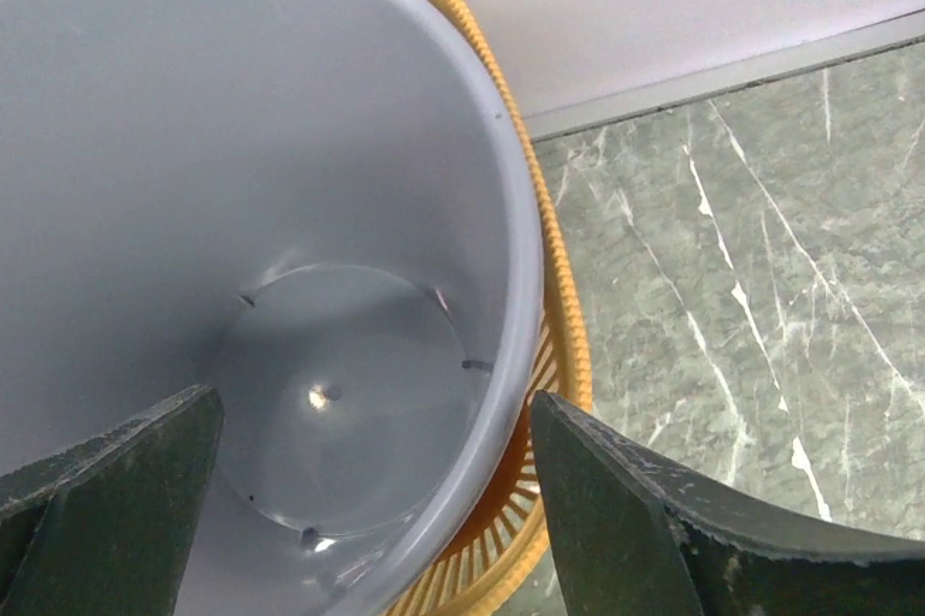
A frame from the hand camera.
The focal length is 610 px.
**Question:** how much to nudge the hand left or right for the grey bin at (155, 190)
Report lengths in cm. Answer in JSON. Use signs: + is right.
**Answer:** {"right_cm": -11.4}

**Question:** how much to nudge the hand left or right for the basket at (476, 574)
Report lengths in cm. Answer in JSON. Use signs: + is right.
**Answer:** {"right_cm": 2.8}

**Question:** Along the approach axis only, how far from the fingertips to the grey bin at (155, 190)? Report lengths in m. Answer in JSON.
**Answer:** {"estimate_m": 0.158}

